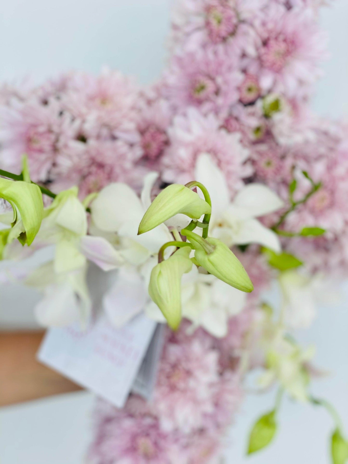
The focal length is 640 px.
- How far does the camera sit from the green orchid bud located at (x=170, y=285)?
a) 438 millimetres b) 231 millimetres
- b)
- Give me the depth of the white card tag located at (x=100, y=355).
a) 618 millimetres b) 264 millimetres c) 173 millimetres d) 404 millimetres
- d)
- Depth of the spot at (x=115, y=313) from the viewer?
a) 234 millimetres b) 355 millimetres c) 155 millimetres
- b)
